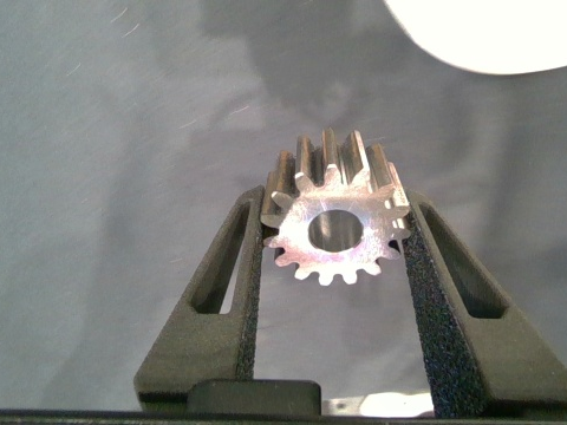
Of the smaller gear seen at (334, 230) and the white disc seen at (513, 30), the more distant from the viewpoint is the white disc.
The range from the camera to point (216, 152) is 18 cm.
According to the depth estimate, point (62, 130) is 18 cm from the camera.
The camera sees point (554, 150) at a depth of 18 cm.
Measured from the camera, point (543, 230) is 21 cm away.
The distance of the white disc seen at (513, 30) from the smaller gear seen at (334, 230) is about 12 cm.
